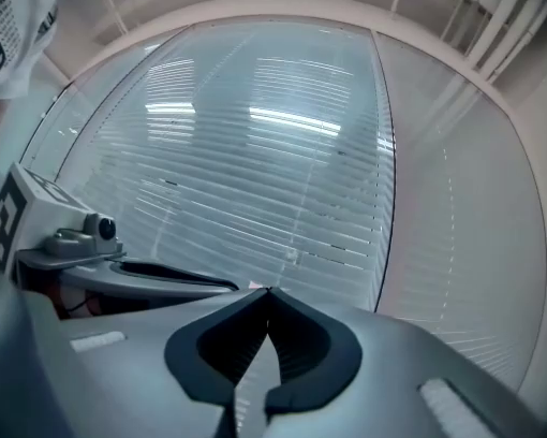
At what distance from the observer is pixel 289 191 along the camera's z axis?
0.298m

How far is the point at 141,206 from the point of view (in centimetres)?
29.9

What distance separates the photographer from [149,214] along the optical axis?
29.3 centimetres

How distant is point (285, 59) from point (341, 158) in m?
0.430

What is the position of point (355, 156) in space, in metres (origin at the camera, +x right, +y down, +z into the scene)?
(0.174, -0.130, 0.308)

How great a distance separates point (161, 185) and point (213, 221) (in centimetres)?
16.0

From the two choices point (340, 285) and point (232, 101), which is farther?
point (232, 101)

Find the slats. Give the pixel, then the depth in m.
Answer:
[247,163], 0.314 m

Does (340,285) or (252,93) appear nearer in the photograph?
(340,285)

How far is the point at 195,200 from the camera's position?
0.298 metres

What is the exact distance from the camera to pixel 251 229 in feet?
0.921

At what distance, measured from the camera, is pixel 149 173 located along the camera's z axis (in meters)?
0.318

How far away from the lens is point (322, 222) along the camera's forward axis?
280 mm

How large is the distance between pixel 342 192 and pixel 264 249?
0.179 meters

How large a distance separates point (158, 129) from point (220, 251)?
393 millimetres

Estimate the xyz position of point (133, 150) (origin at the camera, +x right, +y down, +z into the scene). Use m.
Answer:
(-0.389, -0.184, 0.341)

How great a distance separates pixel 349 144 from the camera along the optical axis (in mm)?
316
